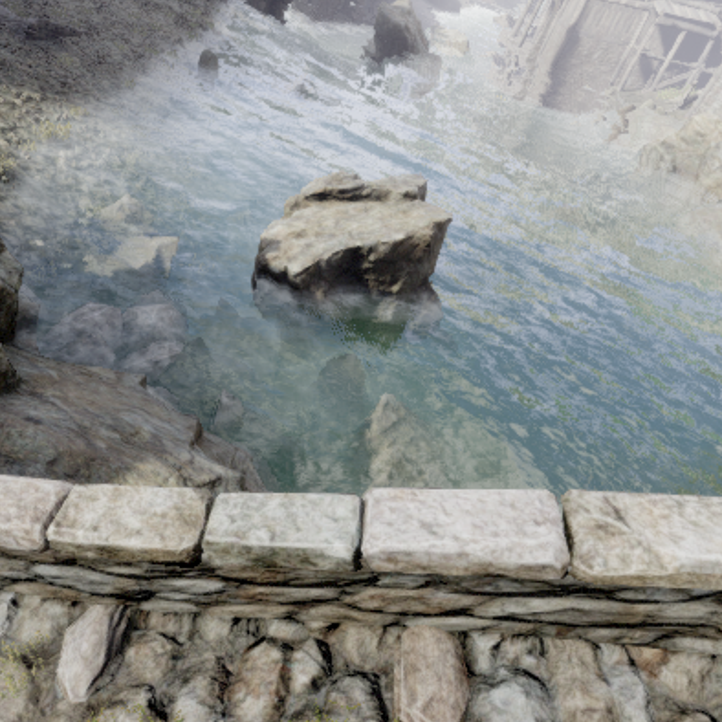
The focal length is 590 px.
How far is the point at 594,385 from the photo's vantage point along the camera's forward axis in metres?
12.3

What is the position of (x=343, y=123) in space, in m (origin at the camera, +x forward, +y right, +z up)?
(22.08, -0.82, 8.45)

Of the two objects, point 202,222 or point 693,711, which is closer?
point 693,711

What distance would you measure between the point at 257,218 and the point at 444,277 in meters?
4.67

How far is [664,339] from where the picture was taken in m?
16.4

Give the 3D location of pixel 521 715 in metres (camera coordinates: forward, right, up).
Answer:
(2.30, 0.61, -1.40)

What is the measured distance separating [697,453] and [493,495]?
416 inches

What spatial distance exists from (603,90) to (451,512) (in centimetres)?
5682

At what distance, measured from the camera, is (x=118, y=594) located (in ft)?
8.70

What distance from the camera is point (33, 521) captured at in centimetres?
241

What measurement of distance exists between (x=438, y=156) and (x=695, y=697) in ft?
77.2

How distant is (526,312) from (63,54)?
1253cm

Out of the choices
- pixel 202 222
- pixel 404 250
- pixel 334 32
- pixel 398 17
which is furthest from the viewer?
pixel 334 32

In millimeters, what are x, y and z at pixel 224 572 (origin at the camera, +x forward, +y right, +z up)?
(2446, -606, -934)

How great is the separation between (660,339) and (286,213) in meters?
10.6

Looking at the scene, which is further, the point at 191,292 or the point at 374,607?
the point at 191,292

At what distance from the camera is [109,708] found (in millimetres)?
2377

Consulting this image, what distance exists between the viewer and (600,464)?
10.2 m

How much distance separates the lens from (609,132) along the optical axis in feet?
121

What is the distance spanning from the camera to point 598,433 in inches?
430

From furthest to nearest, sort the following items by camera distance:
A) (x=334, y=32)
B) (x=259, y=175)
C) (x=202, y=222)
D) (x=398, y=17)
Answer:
(x=334, y=32)
(x=398, y=17)
(x=259, y=175)
(x=202, y=222)

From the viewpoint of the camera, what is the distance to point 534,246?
18.8 m
